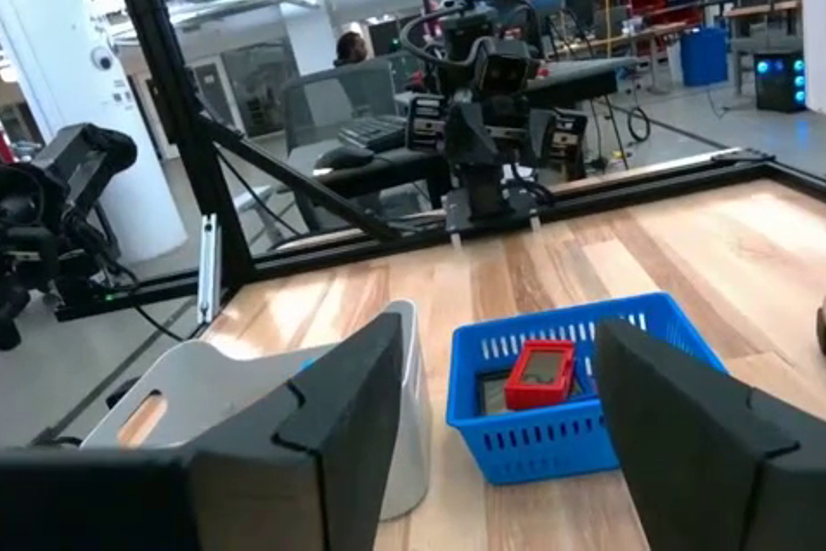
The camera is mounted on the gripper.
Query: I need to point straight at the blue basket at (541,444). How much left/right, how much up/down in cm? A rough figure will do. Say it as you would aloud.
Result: Right by four centimetres and down by sixteen centimetres.
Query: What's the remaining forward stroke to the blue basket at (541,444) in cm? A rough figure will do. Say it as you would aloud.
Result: Sixteen centimetres.
